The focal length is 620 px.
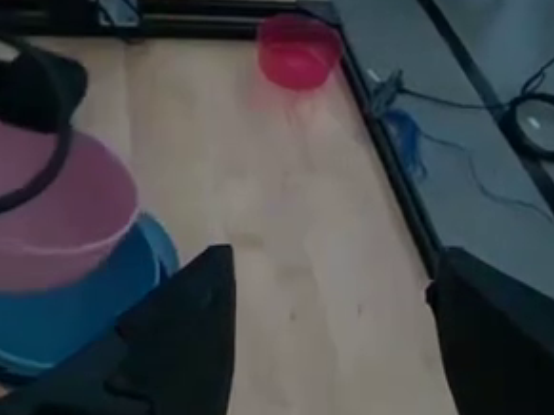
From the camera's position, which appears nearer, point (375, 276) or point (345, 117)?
point (375, 276)

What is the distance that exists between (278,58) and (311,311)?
0.366 meters

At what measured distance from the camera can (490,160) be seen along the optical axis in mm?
1951

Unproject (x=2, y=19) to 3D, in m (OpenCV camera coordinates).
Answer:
(-0.351, -0.240, 0.773)

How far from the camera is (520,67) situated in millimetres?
2325

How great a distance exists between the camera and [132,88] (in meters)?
0.772

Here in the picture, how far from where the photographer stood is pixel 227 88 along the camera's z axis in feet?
2.653

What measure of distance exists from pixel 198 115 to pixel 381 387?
0.384 m

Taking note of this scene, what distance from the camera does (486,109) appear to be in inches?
83.40

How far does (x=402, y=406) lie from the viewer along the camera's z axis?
0.585 metres

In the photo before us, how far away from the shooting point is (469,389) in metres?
0.092

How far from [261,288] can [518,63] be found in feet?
6.727

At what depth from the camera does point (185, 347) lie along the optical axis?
0.073 meters

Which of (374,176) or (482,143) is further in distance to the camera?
(482,143)

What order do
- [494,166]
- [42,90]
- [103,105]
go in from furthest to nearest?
[494,166] → [103,105] → [42,90]

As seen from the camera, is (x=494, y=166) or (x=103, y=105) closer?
(x=103, y=105)

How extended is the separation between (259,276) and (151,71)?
32.8cm

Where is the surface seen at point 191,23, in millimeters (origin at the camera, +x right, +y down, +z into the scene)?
(-121, -258, 854)

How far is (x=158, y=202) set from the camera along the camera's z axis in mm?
671

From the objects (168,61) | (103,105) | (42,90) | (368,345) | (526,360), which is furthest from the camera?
(168,61)

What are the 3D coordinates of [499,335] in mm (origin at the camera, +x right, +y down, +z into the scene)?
(28, 16, 80)

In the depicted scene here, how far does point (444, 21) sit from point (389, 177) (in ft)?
6.207

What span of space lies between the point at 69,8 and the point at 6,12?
7.9cm
